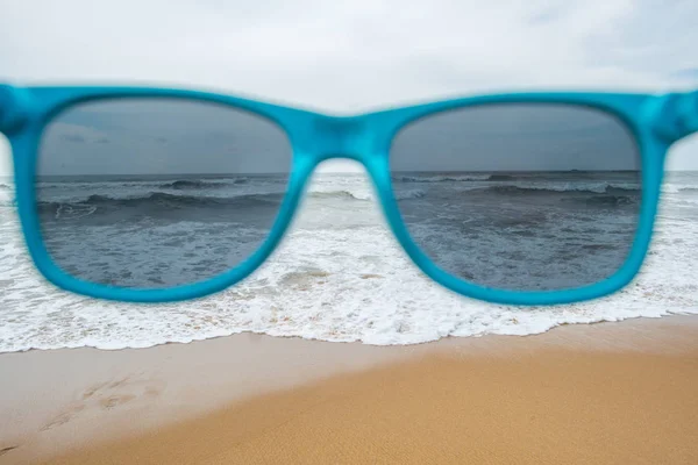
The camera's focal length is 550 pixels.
Euclidean the nose bridge @ x=339, y=137–the lens @ x=157, y=188 ... 46 millimetres
the lens @ x=157, y=188 width across ... 53 millimetres
